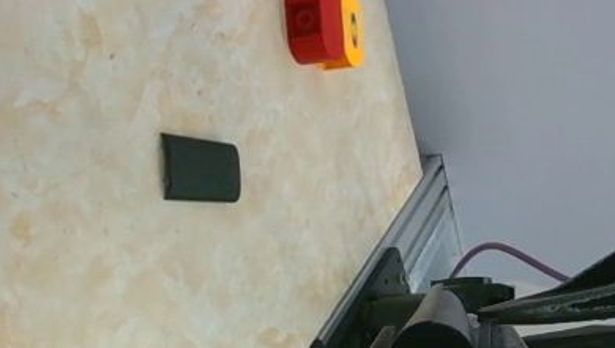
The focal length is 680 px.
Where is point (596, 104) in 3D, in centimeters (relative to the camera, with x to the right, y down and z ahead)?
(33.8, -8.5, 76.5)

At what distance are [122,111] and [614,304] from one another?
1.007ft

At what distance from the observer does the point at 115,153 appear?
0.400 metres

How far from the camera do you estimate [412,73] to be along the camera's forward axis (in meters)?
0.849

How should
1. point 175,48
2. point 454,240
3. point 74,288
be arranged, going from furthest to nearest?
point 454,240 > point 175,48 > point 74,288

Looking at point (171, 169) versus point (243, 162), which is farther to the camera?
point (243, 162)

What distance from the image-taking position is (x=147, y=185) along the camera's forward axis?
0.418 m

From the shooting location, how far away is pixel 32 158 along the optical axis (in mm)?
354

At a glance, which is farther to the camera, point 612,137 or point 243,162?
point 612,137

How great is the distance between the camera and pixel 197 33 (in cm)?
47.4

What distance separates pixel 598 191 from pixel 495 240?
0.158m

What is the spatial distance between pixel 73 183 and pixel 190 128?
10.1 centimetres

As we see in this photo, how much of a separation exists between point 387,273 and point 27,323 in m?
0.407

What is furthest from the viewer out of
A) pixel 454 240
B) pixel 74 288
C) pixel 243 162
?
pixel 454 240

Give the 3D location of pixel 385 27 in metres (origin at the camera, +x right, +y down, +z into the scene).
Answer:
(0.088, -0.160, 0.766)

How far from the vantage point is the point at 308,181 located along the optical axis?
1.905 ft

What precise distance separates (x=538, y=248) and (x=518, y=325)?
0.738 metres

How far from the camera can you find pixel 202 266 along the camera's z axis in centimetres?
45.2

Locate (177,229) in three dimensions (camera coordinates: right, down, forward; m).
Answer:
(-0.076, 0.035, 0.437)

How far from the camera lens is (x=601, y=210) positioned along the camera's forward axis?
32.11 inches

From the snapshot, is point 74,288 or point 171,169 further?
point 171,169

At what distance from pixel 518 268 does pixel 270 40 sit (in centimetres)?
52.4

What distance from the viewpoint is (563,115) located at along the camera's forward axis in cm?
78.8
